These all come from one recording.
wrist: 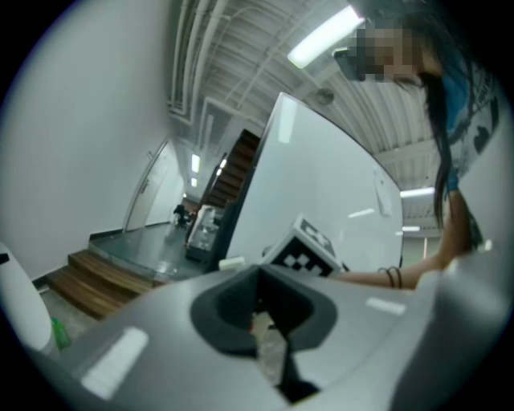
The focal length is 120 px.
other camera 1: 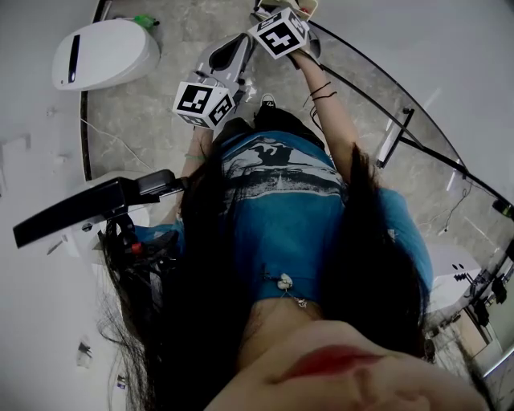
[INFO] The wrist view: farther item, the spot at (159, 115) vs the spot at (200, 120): The spot at (200, 120)
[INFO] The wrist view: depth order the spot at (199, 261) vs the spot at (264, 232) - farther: The spot at (199, 261)
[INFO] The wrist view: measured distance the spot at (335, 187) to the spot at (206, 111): 2.1 m
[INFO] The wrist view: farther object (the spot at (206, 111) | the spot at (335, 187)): The spot at (206, 111)
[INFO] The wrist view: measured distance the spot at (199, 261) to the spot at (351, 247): 2.1 m
